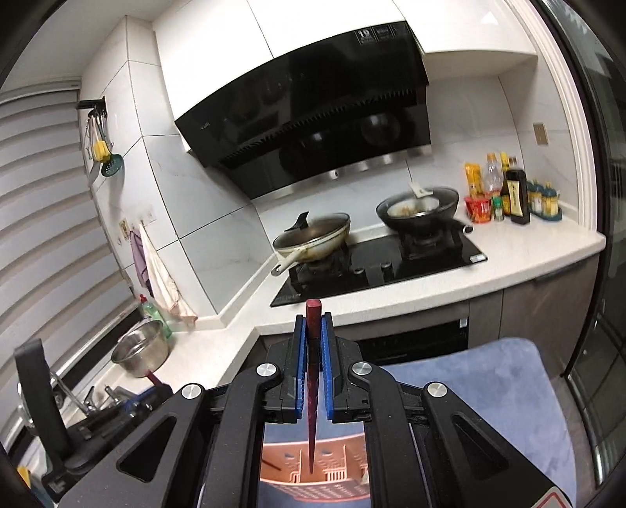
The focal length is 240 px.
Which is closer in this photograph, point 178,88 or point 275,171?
point 178,88

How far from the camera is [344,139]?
89.2 centimetres

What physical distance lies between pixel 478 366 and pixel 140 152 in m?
1.139

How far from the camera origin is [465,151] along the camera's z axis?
0.893m

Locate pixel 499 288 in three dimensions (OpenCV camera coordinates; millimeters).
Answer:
(525, 73, 539)

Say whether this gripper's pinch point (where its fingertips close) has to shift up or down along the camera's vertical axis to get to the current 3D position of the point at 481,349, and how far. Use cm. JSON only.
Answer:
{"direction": "down", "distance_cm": 15.8}

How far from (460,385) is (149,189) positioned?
1.035 m

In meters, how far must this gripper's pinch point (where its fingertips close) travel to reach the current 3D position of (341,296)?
0.652

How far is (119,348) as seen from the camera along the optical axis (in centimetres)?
70.3

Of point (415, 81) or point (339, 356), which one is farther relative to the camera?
point (415, 81)

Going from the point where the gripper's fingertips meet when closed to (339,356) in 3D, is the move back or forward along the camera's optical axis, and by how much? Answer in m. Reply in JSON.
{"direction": "back", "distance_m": 0.042}

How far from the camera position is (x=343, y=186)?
110.5 cm

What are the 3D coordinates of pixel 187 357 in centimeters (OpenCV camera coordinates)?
(-44.0, 32.8, 71.0)

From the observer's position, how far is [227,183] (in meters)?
1.045

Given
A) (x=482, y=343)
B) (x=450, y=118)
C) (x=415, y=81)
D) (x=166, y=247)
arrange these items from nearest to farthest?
1. (x=415, y=81)
2. (x=482, y=343)
3. (x=166, y=247)
4. (x=450, y=118)

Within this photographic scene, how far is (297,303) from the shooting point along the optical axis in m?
0.828

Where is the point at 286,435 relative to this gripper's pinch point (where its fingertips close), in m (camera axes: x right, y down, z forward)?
(-0.061, 0.330, 0.286)

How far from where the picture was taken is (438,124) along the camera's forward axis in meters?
0.877

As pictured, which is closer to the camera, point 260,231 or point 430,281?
point 430,281

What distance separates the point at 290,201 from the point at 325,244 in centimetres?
45.4

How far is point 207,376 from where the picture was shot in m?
0.589

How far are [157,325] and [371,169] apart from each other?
44.95 inches

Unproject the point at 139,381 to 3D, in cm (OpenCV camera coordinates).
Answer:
(-63.7, 43.3, 63.3)

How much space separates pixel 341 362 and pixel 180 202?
0.864 m

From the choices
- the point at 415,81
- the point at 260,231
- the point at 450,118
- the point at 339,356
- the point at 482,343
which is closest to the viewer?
the point at 339,356

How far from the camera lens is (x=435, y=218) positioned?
702mm

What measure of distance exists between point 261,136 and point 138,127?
18.25 inches
